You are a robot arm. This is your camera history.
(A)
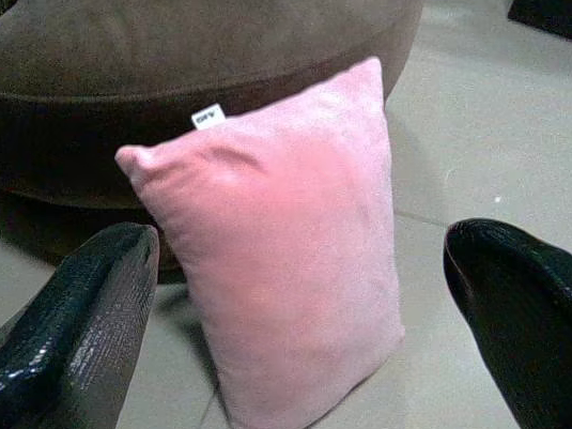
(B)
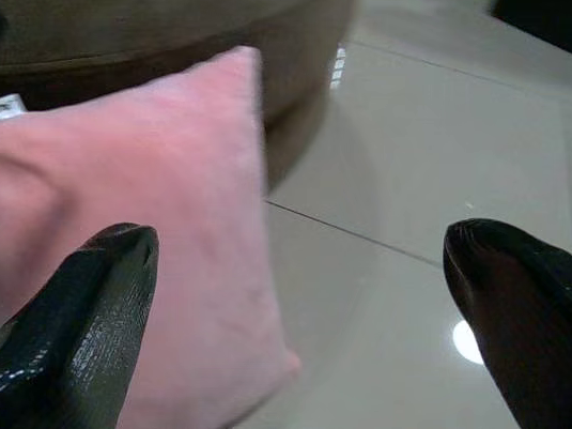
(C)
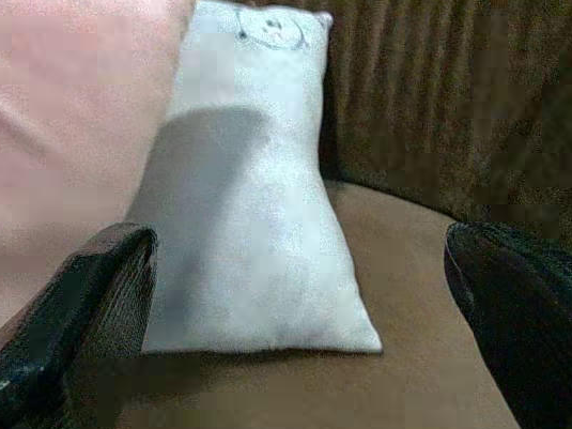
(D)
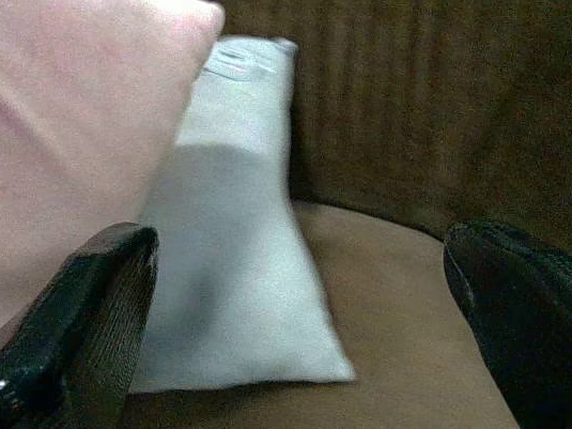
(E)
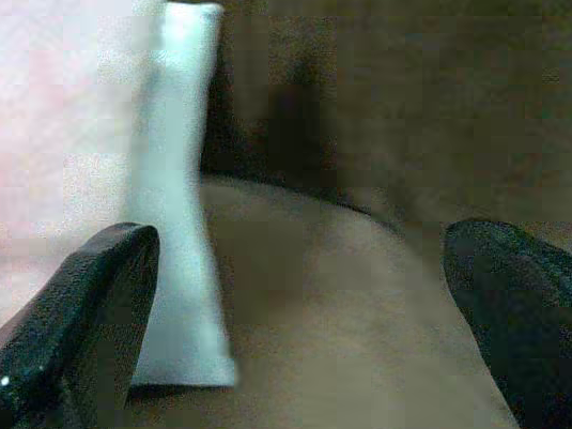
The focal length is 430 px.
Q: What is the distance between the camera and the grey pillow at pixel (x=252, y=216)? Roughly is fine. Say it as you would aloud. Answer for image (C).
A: Thirty-six centimetres
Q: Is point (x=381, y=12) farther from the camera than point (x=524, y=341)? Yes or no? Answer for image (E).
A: Yes
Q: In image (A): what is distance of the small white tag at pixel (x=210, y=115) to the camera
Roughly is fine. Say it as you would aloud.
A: Forty centimetres
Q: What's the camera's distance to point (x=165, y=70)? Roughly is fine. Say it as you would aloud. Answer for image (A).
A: Forty centimetres
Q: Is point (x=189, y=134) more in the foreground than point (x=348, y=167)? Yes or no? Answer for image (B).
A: Yes
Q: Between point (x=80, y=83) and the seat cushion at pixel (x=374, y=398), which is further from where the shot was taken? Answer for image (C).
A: The seat cushion at pixel (x=374, y=398)
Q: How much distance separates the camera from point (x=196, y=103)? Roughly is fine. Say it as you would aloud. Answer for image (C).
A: Forty centimetres
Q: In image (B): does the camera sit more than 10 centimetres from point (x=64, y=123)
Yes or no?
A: Yes
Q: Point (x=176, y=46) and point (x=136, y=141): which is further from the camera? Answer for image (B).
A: Point (x=176, y=46)
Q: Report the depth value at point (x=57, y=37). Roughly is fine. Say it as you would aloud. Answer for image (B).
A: Thirty-one centimetres
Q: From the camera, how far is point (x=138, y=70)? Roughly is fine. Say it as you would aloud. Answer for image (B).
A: Thirty-five centimetres
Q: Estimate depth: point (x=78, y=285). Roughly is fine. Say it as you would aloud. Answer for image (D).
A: Seven centimetres
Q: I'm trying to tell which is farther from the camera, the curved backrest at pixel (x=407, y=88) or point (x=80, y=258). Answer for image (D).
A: The curved backrest at pixel (x=407, y=88)
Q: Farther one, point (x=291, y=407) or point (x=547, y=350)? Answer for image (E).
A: Point (x=291, y=407)
